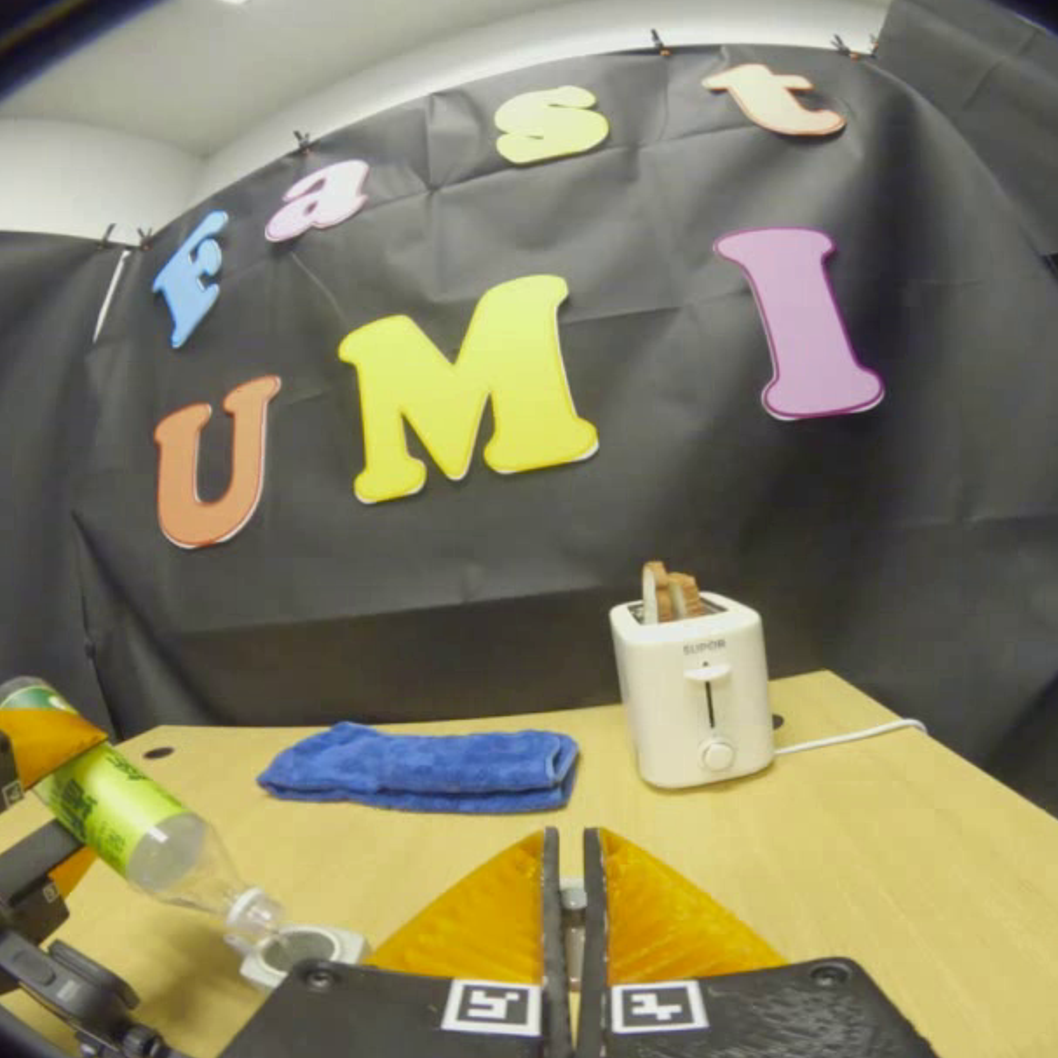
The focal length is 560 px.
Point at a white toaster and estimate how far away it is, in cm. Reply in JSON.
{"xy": [691, 661], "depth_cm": 43.5}
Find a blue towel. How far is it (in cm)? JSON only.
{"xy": [351, 766], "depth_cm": 51.7}
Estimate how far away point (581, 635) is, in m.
0.686
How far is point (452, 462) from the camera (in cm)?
71.1
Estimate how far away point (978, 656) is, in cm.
58.5
